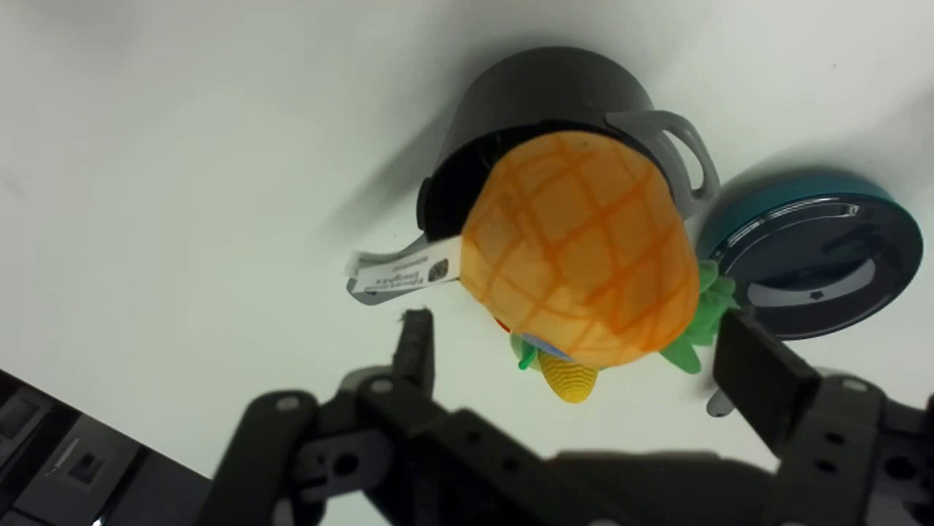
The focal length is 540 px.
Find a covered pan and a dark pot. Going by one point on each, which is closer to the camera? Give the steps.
Covered pan: pixel (811, 256), depth ≈ 30.4 cm
Dark pot: pixel (559, 88), depth ≈ 22.6 cm
Depths: 22.6 < 30.4
Answer: dark pot
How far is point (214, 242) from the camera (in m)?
0.399
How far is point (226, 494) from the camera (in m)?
0.086
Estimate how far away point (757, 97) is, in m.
0.285
